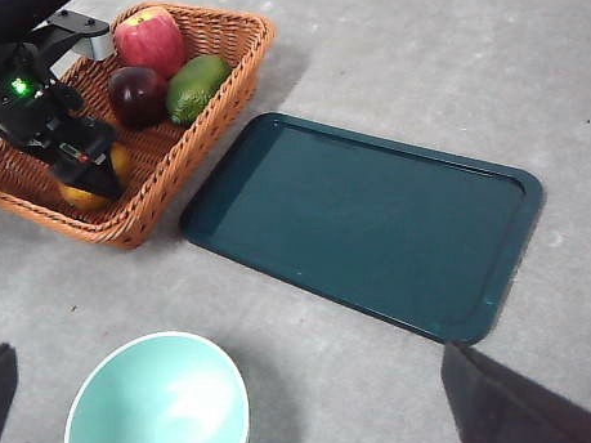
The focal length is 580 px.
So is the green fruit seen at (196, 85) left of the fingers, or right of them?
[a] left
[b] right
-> a
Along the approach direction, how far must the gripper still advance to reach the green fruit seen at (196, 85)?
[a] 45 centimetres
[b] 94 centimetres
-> a
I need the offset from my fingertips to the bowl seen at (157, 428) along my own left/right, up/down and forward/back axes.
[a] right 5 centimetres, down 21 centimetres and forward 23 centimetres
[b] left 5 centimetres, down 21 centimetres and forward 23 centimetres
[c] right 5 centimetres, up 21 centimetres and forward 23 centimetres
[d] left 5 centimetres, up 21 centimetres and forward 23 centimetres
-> b
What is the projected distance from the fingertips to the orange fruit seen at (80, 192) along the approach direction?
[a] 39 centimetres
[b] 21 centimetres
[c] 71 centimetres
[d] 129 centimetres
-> a
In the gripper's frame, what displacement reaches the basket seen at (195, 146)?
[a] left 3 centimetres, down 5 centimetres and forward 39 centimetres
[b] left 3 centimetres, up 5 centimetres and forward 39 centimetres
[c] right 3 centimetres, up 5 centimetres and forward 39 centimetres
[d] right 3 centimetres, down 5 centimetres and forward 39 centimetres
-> a
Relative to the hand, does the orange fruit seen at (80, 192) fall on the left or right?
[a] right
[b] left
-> b
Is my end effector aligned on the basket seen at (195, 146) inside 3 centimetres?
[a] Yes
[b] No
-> b
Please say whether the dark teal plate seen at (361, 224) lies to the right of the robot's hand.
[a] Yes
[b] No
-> a
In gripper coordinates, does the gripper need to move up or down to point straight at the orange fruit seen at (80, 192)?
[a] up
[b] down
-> b
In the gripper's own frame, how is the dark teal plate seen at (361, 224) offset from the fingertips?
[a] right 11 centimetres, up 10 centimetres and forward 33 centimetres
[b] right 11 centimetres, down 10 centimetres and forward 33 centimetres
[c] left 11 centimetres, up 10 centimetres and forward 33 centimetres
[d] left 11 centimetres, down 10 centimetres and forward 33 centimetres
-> b
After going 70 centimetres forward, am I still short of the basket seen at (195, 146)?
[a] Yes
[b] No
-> b
